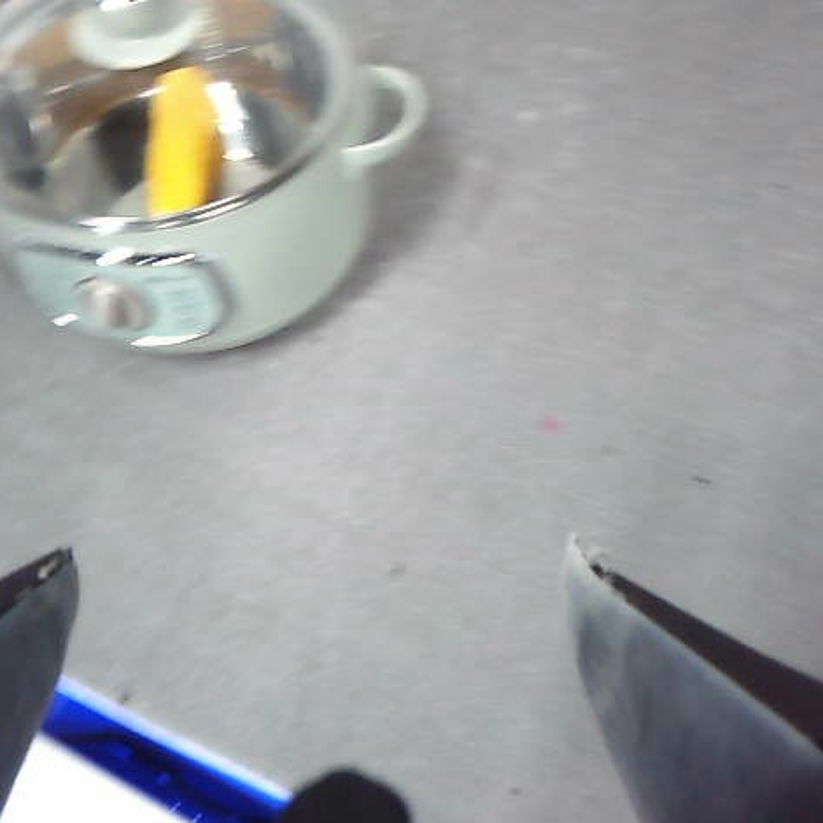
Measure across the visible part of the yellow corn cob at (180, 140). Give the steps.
True size ≈ 4.6 cm
Endpoints: (149, 140), (219, 140)
Size in pixels = 219 − 149 = 70 px
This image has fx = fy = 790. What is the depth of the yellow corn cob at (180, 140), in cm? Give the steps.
Distance from the camera = focal length × true size ÷ size in pixels = 790 × 4.6 ÷ 70 = 51.9 cm
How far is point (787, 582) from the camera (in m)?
0.43
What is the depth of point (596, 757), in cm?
39.3
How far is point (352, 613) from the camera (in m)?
0.43
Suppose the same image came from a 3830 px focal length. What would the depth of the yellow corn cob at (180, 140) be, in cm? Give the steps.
Distance from the camera = focal length × true size ÷ size in pixels = 3830 × 4.6 ÷ 70 = 251.7 cm
